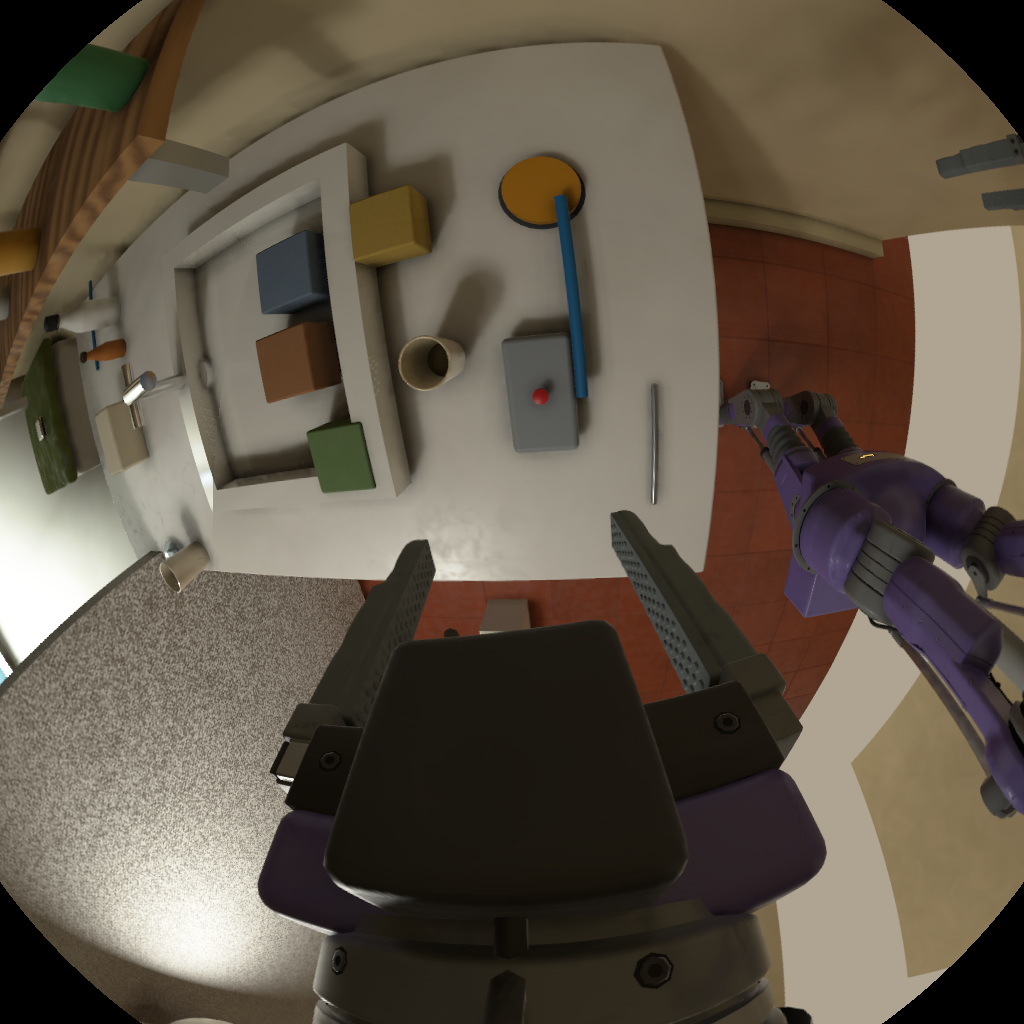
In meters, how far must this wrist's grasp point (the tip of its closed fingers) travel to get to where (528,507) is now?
0.349

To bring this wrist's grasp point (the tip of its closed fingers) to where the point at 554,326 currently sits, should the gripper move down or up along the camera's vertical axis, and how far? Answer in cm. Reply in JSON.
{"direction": "up", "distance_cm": 23.2}

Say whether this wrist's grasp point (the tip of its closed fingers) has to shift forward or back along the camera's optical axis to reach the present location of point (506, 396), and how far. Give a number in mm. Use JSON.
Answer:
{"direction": "forward", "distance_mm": 287}

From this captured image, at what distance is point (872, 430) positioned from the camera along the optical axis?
3.648 ft

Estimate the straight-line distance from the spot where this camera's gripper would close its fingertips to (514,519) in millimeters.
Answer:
358

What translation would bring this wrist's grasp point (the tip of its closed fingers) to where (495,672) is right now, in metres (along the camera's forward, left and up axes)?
(-0.126, 0.006, -0.005)

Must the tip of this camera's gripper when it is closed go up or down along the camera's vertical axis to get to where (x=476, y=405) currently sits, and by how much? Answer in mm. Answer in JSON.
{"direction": "up", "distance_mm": 147}

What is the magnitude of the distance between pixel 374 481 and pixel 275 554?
340mm

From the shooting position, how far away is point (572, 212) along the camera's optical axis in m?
0.345

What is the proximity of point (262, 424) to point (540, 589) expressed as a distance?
1356mm

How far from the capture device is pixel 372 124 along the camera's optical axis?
0.299m

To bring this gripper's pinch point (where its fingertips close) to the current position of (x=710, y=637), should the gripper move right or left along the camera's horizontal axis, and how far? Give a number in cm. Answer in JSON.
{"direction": "right", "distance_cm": 4.4}

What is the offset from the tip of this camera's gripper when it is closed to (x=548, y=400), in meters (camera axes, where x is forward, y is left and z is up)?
(0.253, -0.038, 0.141)

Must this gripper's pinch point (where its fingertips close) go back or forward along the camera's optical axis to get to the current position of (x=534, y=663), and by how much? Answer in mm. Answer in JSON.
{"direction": "back", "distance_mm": 126}

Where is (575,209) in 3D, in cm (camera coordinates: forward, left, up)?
(34.3, -7.4, 35.3)

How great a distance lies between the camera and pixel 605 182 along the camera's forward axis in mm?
321

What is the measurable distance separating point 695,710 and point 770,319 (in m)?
1.535

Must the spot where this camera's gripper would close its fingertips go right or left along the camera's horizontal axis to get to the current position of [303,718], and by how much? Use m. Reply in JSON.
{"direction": "left", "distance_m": 0.052}

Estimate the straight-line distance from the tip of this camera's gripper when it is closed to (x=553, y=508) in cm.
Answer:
34.8

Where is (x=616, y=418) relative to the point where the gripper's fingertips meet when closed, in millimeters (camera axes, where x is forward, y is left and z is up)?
(280, -125, 129)
